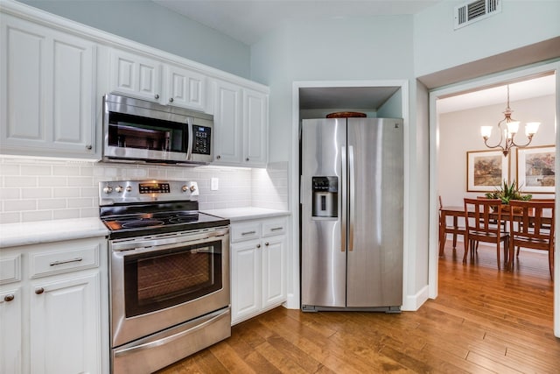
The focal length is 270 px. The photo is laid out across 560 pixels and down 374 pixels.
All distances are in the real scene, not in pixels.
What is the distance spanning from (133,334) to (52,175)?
1.21 metres

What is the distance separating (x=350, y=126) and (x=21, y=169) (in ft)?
8.10

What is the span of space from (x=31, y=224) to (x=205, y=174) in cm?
130

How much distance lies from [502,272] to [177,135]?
4.39m

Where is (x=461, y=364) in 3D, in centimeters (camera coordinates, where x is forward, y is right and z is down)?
(180, 122, 119)

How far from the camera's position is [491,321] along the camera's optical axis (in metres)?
2.38

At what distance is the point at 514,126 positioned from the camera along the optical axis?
4.08 metres

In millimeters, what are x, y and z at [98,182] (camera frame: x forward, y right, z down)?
(2039, -1377, -33)

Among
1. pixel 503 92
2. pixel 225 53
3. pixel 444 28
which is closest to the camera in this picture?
pixel 444 28

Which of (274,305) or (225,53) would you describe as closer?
(274,305)

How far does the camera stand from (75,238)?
4.79 ft

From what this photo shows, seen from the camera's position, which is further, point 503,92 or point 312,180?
point 503,92

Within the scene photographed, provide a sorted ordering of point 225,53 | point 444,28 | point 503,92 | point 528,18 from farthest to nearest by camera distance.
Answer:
point 503,92 > point 225,53 > point 444,28 > point 528,18

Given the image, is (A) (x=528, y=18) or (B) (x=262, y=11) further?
(B) (x=262, y=11)

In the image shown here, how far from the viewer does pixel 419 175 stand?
2.66 metres

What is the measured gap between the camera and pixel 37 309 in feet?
4.53

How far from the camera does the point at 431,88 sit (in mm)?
2824

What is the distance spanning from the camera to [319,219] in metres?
2.52

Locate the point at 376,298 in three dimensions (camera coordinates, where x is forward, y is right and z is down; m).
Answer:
(2.49, 0.89, 1.03)

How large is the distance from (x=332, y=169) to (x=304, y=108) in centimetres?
125

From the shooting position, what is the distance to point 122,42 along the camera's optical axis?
1.87 meters

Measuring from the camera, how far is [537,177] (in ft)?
15.6

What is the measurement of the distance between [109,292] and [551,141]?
21.5 feet
